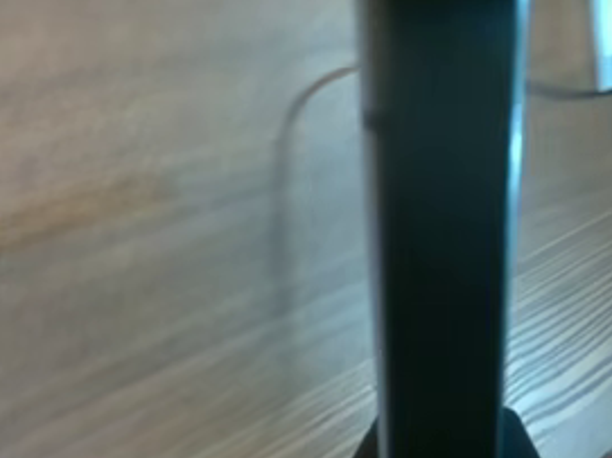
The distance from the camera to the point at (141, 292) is 0.346 meters.
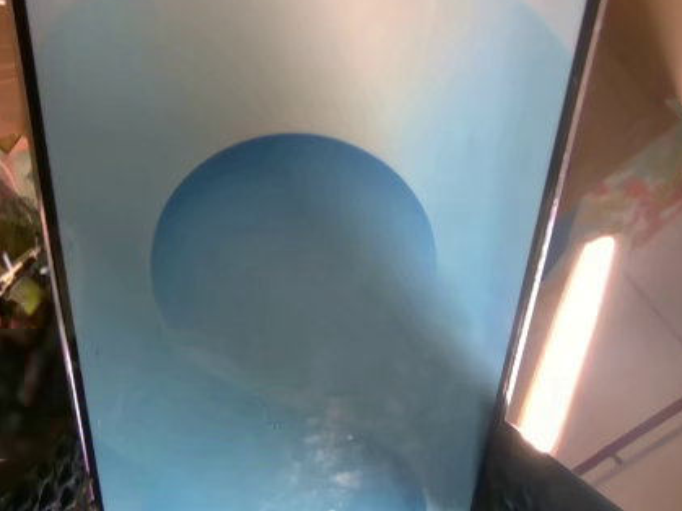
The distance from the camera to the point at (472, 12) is 0.064 meters.
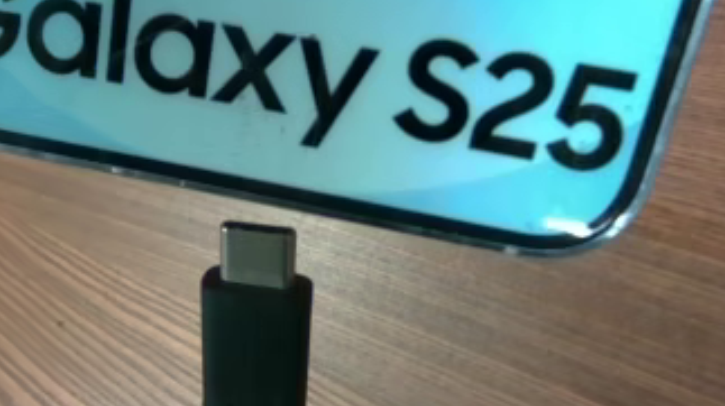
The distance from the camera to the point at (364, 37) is 0.065 meters.
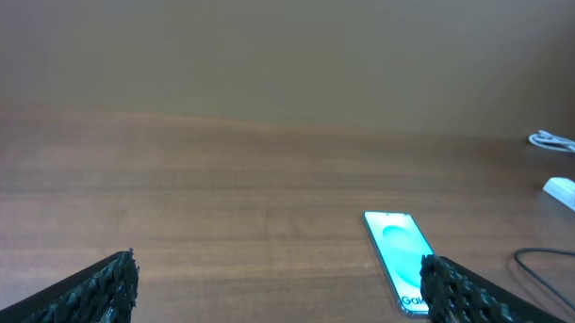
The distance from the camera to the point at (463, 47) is 0.629 meters.
